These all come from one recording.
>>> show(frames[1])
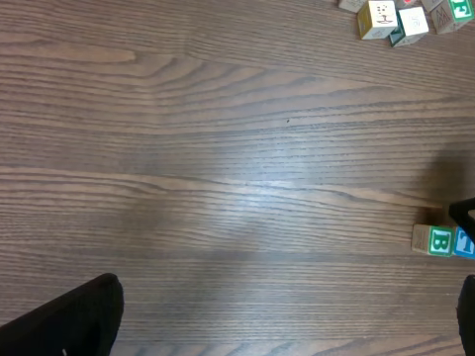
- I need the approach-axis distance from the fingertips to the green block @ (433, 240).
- 20.7cm
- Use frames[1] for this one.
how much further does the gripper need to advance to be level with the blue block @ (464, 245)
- 20.5cm
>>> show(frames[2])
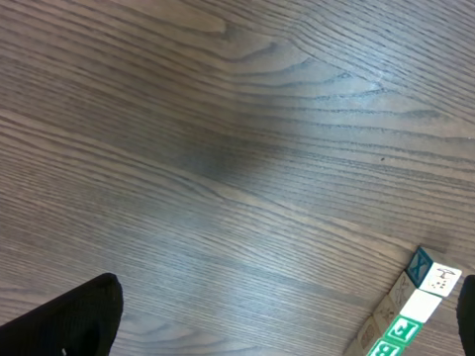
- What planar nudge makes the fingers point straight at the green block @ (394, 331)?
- right by 10.3cm, down by 19.0cm
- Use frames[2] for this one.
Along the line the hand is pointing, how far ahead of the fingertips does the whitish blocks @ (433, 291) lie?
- 14.6cm
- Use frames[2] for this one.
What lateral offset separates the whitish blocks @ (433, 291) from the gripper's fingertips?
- right by 13.5cm
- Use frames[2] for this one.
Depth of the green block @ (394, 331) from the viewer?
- 30.2cm
